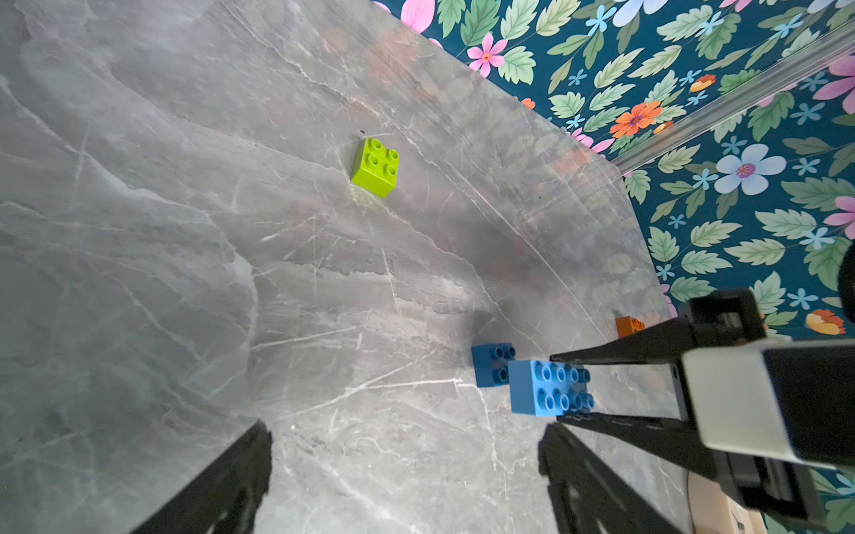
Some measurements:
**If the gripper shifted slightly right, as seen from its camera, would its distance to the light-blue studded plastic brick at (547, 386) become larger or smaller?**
smaller

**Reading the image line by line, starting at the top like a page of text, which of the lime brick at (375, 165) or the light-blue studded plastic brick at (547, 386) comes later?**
the light-blue studded plastic brick

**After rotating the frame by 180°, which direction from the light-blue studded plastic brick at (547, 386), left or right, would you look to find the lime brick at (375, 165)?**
right

